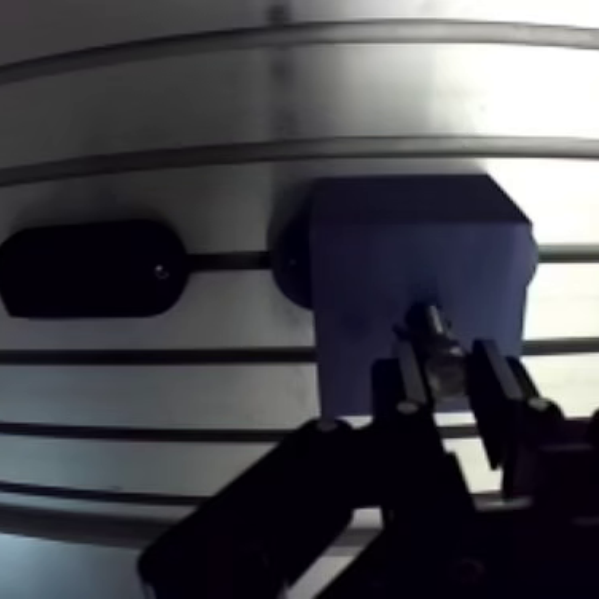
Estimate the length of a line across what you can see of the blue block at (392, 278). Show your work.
Physical size ≈ 8.0 cm
Edges: (308, 309), (531, 229)
Apparent size = √((531 − 308)² + (309 − 229)²) = 237 px
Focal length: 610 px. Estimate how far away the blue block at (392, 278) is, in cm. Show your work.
Depth = focal length × physical size ÷ apparent size = 610 × 8.0 ÷ 237 = 20.6 cm
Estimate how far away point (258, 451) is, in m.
0.33
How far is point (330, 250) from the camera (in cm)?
20.1
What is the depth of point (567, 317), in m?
0.29
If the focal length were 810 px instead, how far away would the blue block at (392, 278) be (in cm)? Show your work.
Depth = focal length × physical size ÷ apparent size = 810 × 8.0 ÷ 237 = 27.3 cm
